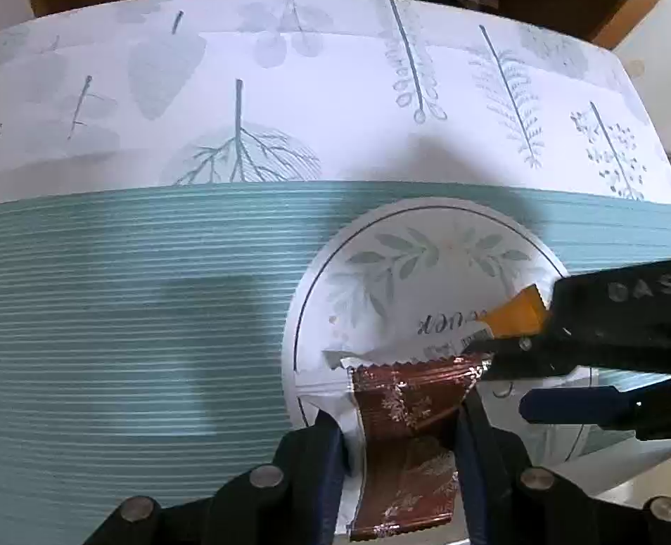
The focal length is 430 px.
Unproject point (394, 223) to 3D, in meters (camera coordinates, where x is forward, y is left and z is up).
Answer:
(0.258, -0.035, 0.030)

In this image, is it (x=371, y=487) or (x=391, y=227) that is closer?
(x=371, y=487)

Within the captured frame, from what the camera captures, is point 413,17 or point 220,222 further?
point 413,17

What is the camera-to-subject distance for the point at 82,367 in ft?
0.670

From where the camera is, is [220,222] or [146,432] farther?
[220,222]

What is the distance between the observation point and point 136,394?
0.673ft

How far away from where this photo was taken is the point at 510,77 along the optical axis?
323 mm

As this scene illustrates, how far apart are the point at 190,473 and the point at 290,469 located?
0.145 m

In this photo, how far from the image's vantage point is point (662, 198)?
0.314 metres

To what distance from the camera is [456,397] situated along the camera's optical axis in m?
0.104

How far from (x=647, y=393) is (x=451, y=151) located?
0.202 meters

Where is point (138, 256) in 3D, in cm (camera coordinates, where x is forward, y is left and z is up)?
(22.9, 11.2, 1.0)

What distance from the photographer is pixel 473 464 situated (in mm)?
82

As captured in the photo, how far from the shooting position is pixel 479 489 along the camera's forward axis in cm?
7.5

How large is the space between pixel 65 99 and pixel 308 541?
1.054 feet

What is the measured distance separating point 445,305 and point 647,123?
330 mm

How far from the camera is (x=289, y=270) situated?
23.9 centimetres

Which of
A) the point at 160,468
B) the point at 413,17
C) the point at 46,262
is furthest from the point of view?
the point at 413,17

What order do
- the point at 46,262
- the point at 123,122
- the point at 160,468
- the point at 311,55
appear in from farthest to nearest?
the point at 311,55
the point at 123,122
the point at 46,262
the point at 160,468

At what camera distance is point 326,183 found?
0.854 feet

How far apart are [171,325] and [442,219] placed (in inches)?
6.78

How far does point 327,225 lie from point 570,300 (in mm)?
160

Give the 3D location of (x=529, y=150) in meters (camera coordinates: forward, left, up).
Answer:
(0.298, -0.146, 0.096)
